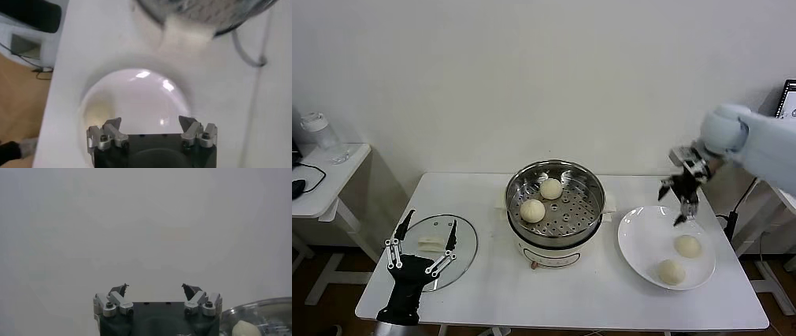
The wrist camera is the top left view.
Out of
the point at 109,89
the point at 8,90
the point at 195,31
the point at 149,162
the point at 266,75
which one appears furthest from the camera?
the point at 8,90

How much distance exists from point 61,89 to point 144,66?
236 mm

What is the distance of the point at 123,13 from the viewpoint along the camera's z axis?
44.9 cm

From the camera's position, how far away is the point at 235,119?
1.519 ft

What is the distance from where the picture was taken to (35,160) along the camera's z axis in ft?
1.367

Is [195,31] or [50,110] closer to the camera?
[195,31]

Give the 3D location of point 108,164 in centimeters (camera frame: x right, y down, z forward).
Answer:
(-3.2, 6.9, 13.2)

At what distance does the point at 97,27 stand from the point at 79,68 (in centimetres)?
12.8

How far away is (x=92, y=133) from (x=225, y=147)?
432mm

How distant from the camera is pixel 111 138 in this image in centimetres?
16.5

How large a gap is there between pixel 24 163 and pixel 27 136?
0.214 metres

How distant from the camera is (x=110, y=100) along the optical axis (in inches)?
16.94

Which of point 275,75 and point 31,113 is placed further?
point 31,113

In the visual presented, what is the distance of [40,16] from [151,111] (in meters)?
0.842

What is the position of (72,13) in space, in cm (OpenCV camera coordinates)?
(-20.6, -19.7, 43.8)

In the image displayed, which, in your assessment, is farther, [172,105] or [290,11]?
[290,11]

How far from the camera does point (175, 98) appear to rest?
17.08 inches

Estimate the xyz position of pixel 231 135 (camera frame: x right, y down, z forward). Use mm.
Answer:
(256, 154, 461)

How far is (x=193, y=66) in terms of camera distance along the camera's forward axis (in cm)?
45.9

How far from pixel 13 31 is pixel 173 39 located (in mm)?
1051

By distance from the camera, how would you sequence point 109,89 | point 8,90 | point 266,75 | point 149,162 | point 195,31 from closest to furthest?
point 149,162
point 195,31
point 109,89
point 266,75
point 8,90

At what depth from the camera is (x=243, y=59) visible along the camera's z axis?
47.1 centimetres

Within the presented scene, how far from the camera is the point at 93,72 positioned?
1.435 feet
